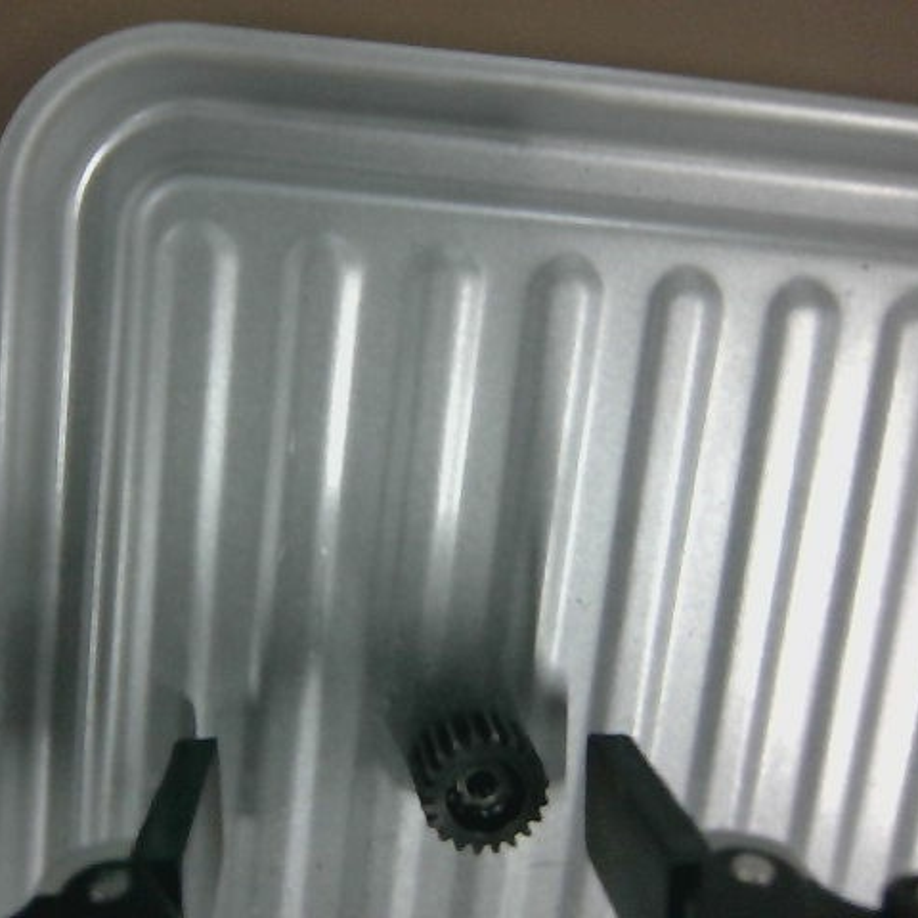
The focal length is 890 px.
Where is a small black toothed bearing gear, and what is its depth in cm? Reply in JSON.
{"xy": [477, 769], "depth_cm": 14.7}
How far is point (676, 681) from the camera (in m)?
0.158
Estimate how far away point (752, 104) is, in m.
0.143
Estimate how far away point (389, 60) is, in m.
0.138
